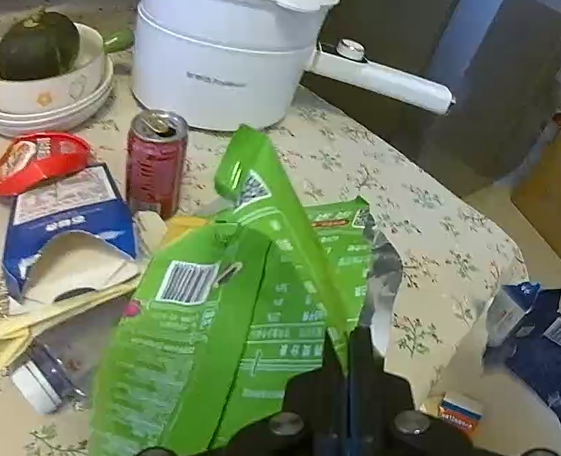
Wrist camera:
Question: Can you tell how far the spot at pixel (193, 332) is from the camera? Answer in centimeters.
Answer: About 13.8cm from the camera.

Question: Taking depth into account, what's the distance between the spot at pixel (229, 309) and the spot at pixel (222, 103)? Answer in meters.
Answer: Straight line: 0.343m.

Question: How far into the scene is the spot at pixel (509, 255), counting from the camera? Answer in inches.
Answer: Close to 18.0in.

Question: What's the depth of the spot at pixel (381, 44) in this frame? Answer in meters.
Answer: Approximately 0.661m.

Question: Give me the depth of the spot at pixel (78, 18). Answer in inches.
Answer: Somewhere near 19.5in.

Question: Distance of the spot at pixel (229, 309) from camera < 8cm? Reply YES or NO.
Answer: NO

